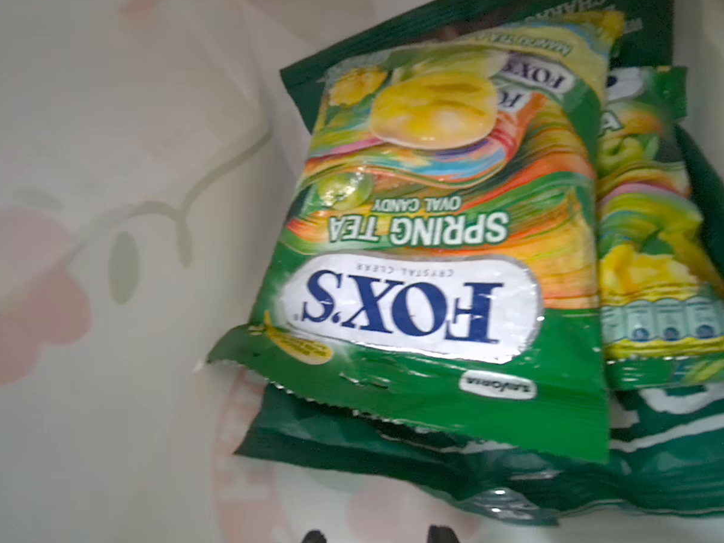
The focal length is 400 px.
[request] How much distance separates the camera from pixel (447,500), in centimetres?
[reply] 12.5 cm
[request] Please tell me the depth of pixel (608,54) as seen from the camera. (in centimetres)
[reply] 18.0 cm
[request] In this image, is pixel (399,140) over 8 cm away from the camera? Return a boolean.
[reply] True
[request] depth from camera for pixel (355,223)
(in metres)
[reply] 0.171 m
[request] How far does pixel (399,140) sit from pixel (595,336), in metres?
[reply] 0.105 m
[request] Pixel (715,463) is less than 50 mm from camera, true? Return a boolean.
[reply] False
